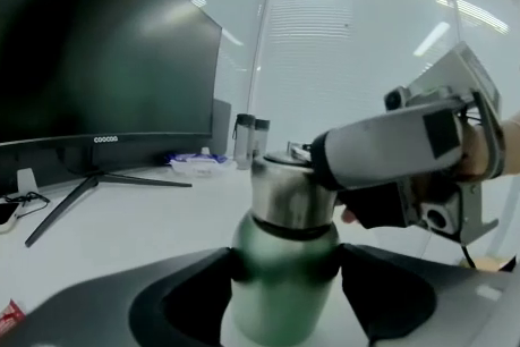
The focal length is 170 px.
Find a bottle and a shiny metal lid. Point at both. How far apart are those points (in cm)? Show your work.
Bottle: at (286, 239), depth ≈ 5.3 cm
Shiny metal lid: at (288, 199), depth ≈ 5.3 cm
Difference across the image ≈ 1.4 cm
Depth difference = 5.3 − 5.3 = 0.0 cm
Straight-line distance = √(difference across the image² + depth difference²) = √(1.4² + 0.0²) = 1.4 cm
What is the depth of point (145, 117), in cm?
28.2
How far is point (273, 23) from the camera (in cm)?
84.1
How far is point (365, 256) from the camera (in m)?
0.05
